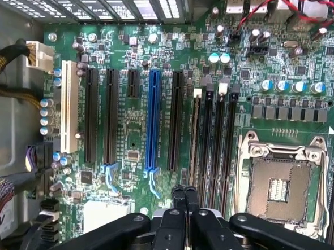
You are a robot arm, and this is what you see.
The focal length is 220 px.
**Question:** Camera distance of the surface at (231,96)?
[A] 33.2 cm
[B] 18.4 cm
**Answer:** [B] 18.4 cm

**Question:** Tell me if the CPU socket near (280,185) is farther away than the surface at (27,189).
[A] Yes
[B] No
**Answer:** [A] Yes

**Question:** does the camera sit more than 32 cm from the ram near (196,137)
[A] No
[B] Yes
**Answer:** [A] No

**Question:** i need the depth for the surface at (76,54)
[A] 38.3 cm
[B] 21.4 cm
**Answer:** [B] 21.4 cm

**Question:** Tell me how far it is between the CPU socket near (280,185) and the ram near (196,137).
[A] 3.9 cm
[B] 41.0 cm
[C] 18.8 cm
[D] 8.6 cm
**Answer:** [D] 8.6 cm

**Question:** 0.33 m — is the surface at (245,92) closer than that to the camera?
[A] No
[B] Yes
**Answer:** [B] Yes

